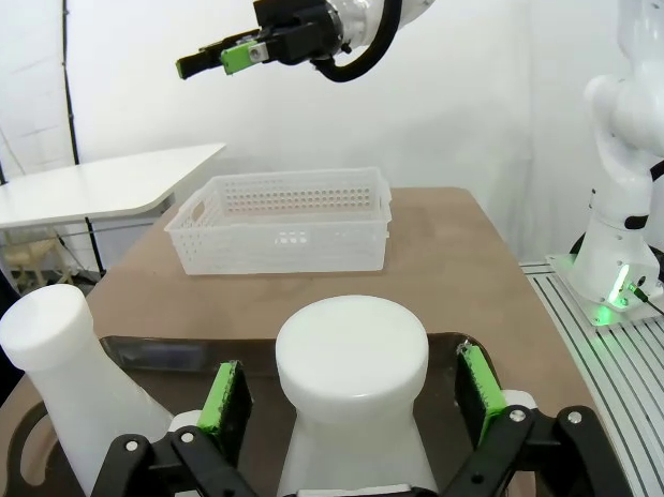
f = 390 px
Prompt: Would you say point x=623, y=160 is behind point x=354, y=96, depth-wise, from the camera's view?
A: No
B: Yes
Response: A

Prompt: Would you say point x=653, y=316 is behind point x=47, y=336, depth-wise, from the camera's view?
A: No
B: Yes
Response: B

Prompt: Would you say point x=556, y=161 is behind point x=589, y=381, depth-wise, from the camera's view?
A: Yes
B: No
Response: A

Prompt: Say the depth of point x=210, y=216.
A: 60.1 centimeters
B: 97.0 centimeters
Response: A

